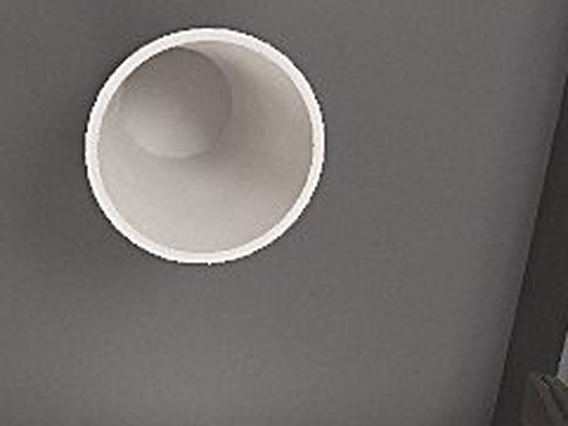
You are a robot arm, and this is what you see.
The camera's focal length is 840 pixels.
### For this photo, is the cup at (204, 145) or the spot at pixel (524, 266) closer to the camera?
the cup at (204, 145)

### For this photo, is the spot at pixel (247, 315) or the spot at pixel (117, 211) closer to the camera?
the spot at pixel (117, 211)

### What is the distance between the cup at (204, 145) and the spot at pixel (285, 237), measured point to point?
about 2.0 inches

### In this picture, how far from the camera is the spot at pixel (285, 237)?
about 13.2 inches

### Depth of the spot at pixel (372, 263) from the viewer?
about 13.7 inches

